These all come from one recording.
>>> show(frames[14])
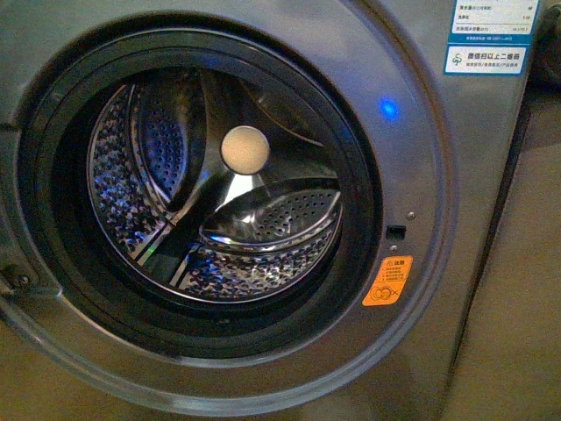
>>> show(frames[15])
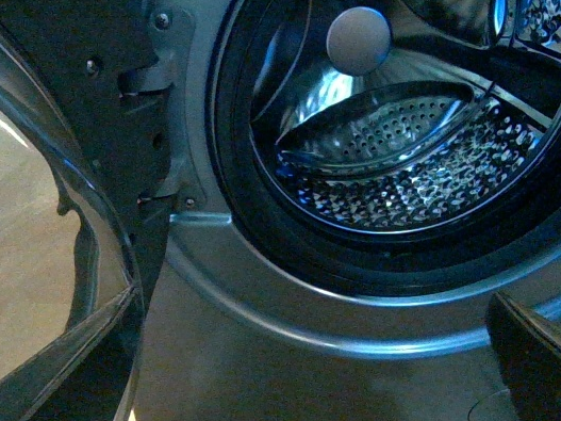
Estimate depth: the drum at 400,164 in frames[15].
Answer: I'd say 73.2 cm.
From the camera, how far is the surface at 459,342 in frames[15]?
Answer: 47.4 cm from the camera.
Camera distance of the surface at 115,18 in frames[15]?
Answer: Roughly 24.0 cm.
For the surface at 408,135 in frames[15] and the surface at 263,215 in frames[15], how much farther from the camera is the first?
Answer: 38.3 cm, approximately.
